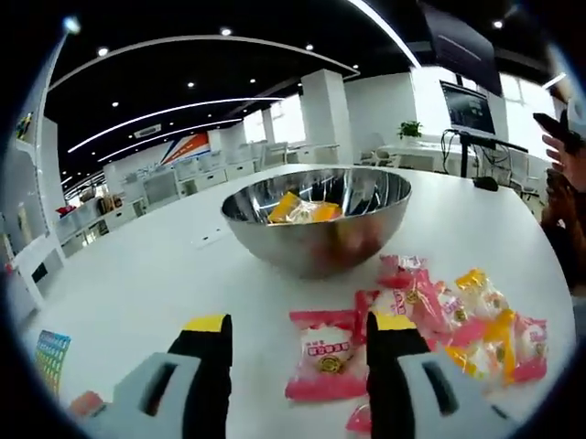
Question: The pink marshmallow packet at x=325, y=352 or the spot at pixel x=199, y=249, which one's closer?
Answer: Looks like the pink marshmallow packet at x=325, y=352.

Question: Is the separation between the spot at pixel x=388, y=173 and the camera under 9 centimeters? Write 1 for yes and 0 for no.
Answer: 0

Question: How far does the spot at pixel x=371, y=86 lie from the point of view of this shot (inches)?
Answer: It's roughly 148.7 inches from the lens.

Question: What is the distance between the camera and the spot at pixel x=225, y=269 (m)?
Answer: About 0.234 meters.

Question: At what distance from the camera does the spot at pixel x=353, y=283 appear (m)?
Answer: The camera is 0.181 meters from the spot at pixel x=353, y=283.

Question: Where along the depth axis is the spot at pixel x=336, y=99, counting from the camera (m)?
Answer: Depth: 3.623 meters.

